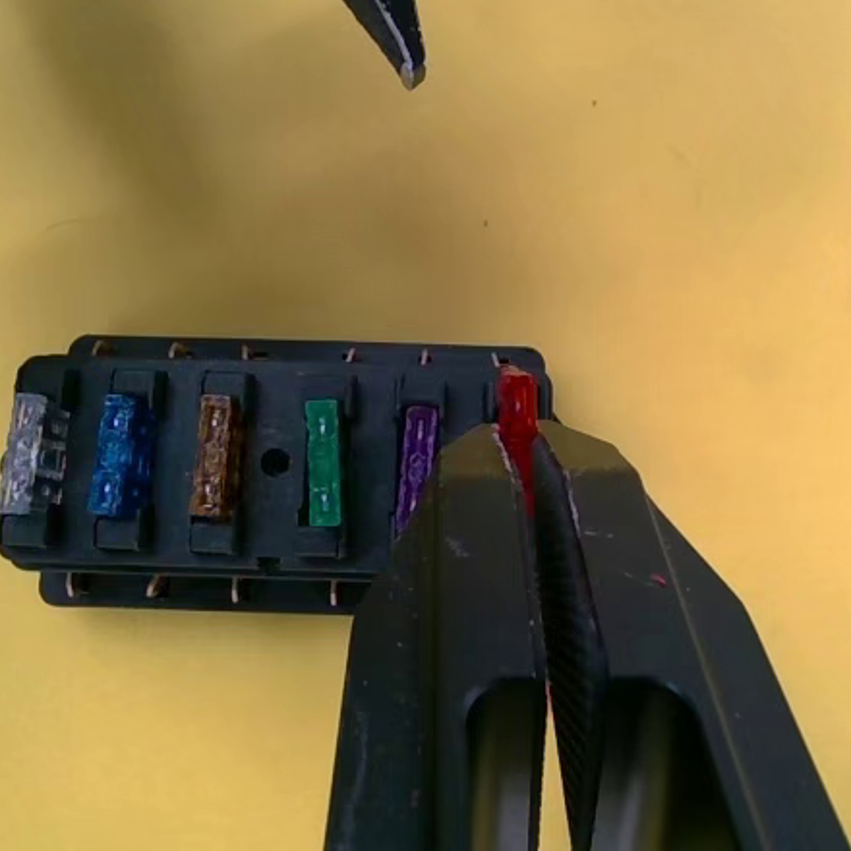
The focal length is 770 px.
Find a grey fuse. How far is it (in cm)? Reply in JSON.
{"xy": [29, 457], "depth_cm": 12.4}
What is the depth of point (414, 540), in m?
0.073
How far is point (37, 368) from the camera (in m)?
0.132
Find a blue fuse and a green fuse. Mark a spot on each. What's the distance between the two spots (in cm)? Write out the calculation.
Blue fuse: at (122, 457), depth ≈ 12.5 cm
Green fuse: at (327, 465), depth ≈ 12.5 cm
Difference across the image ≈ 3.3 cm
Depth difference = 12.5 - 12.5 = 0.0 cm
Distance = √(difference across the image² + depth difference²) = √(3.3² + 0.0²) = 3.3 cm
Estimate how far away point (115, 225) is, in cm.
16.1
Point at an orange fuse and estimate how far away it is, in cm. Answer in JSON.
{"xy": [219, 457], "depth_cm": 12.5}
